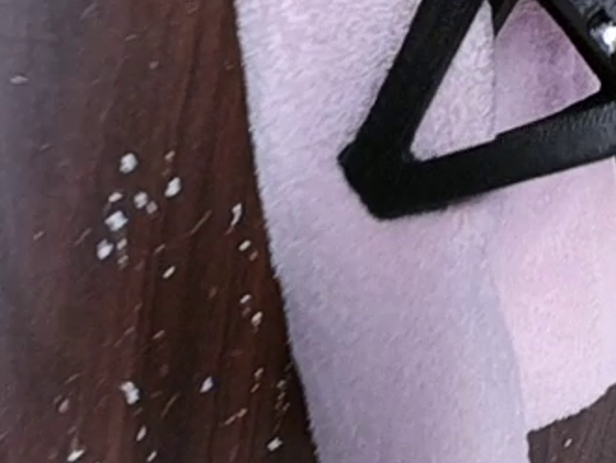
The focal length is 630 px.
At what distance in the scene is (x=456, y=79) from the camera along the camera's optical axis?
0.419 ft

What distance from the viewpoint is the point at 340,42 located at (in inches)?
5.20

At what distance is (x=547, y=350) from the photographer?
182 millimetres

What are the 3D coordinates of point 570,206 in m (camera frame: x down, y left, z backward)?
(-0.007, -0.079, -0.179)

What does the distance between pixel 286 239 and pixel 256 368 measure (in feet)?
0.145

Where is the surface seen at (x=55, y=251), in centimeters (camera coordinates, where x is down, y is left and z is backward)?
(0.5, 6.4, -15.2)

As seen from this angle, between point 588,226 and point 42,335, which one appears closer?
point 42,335

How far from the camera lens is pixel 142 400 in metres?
0.165

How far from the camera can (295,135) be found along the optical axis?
0.463ft

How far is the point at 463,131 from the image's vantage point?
13.0 centimetres

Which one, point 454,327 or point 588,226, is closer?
point 454,327

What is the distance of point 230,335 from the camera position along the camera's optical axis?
0.171 m

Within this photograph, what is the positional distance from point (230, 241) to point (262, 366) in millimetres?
37

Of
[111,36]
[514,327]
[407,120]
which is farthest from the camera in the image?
[514,327]

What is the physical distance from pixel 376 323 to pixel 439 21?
69mm

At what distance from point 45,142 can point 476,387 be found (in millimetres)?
122

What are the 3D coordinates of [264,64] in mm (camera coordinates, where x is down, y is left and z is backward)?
(-37, 10, -138)

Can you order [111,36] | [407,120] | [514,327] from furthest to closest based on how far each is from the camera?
[514,327] > [111,36] > [407,120]

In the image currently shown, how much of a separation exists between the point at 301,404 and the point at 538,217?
87 mm

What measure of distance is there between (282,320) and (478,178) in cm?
7.6

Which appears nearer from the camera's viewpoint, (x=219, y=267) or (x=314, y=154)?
(x=314, y=154)

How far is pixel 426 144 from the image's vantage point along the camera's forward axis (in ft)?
0.429

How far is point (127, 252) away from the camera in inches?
6.26
